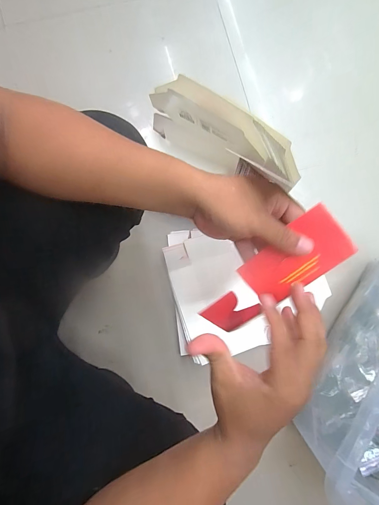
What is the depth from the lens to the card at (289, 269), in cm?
28.0
